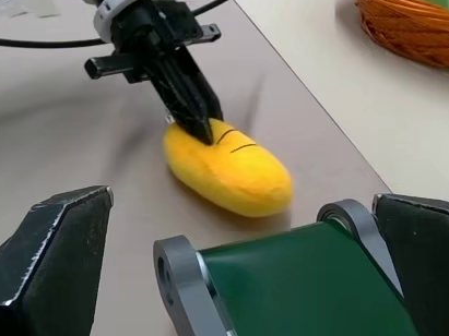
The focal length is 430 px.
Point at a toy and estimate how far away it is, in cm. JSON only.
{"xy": [232, 172], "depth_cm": 27.3}
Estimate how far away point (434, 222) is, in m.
0.077
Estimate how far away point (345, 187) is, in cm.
34.7
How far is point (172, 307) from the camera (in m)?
0.202
